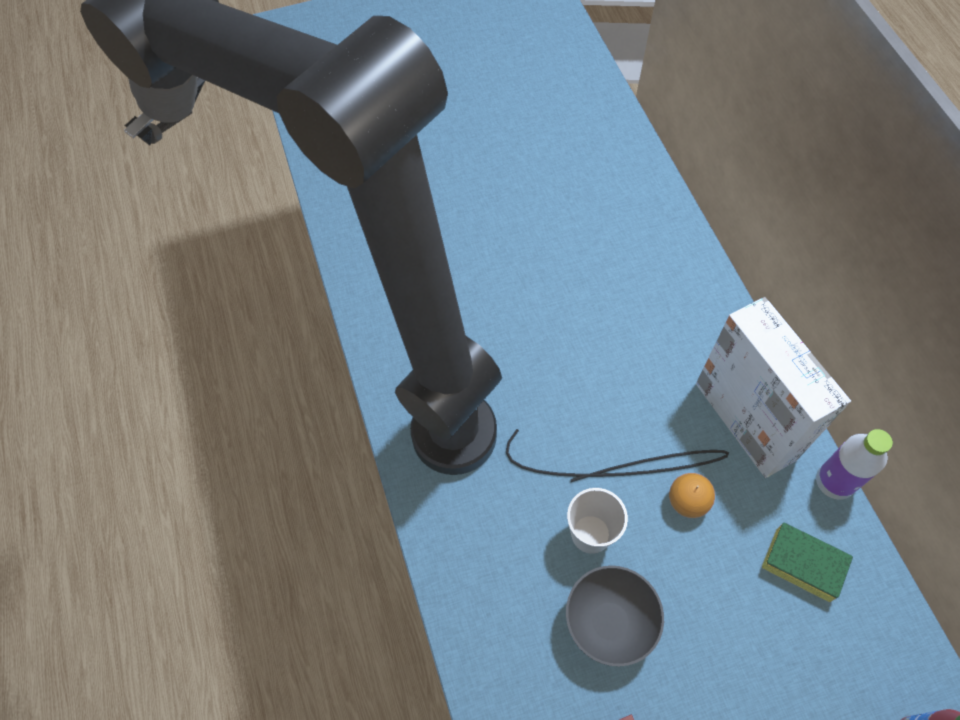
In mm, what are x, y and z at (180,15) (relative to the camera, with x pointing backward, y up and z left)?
(-766, 318, 277)

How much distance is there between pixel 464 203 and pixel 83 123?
1.807m

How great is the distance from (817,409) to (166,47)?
81.5 cm

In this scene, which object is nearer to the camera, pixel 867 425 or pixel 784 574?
pixel 784 574

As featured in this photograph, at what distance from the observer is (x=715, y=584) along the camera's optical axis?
110.2 cm

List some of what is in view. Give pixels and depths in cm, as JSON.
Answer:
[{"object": "bowl", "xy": [615, 616], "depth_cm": 108.1}, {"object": "box", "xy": [769, 387], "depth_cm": 104.8}]

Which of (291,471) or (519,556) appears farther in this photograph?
(291,471)

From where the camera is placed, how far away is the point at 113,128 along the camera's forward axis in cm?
261.9

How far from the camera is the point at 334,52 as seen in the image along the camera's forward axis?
0.646 meters

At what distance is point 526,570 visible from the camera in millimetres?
1115

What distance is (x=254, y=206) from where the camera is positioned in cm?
246.7

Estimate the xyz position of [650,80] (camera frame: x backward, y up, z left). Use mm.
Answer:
(-2104, 710, -433)

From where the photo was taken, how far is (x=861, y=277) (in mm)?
1498

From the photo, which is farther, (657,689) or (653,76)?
(653,76)

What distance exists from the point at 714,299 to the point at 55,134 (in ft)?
7.335

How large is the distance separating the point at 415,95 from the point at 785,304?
134.0 centimetres

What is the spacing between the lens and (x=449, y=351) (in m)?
0.937

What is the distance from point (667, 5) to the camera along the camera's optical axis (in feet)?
6.235
